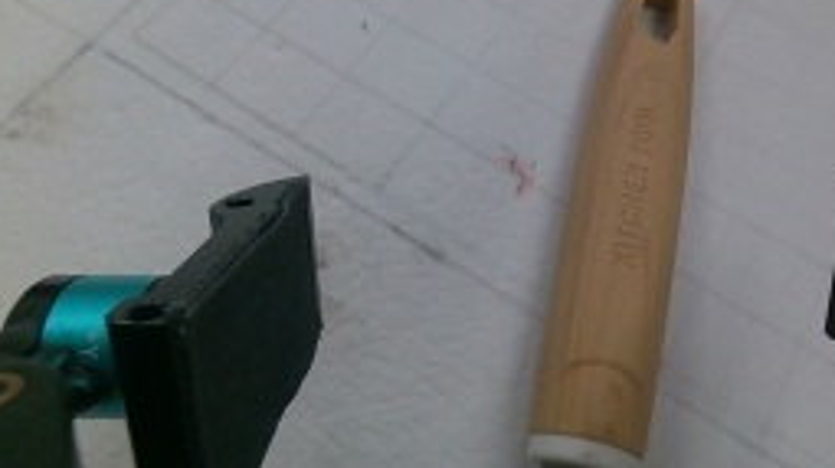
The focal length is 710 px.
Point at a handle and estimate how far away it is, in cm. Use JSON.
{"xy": [607, 312], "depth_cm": 13.0}
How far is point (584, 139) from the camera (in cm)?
15.6
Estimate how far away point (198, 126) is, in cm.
16.0
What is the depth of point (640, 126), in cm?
15.1
